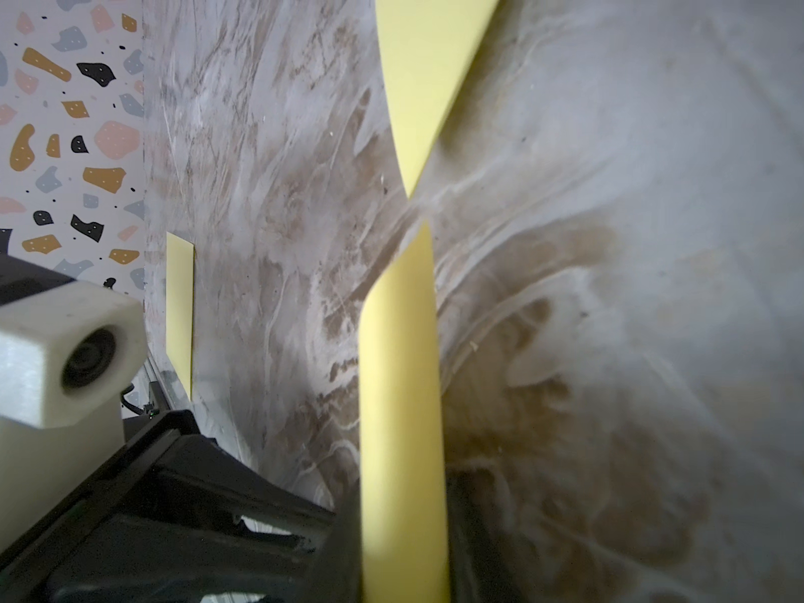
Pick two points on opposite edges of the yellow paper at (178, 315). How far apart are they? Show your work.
True size ≈ 14.2 cm
Edge pixels: (178, 377), (180, 238)
Apparent size = √((180 − 178)² + (377 − 238)²) = 139 px
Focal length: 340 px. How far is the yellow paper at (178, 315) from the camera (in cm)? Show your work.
Depth = focal length × true size / apparent size = 340 × 14.2 / 139 = 34.7 cm
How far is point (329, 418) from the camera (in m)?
0.145
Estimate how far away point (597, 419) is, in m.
0.069
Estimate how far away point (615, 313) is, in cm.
6.6
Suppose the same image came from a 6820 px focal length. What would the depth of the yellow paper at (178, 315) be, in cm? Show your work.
Depth = focal length × true size / apparent size = 6820 × 14.2 / 139 = 696.7 cm
